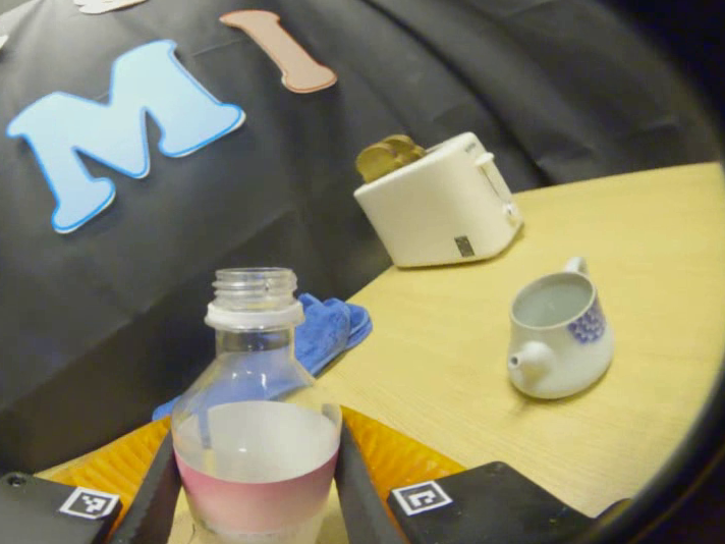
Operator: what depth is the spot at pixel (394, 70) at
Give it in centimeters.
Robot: 53.7
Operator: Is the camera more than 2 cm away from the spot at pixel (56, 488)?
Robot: Yep.
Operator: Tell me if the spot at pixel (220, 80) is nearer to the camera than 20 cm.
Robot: Nope.
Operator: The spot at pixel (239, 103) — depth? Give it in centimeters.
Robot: 44.1
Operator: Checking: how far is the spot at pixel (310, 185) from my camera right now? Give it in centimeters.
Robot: 50.6
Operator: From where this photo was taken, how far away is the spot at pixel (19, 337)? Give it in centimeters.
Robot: 26.0
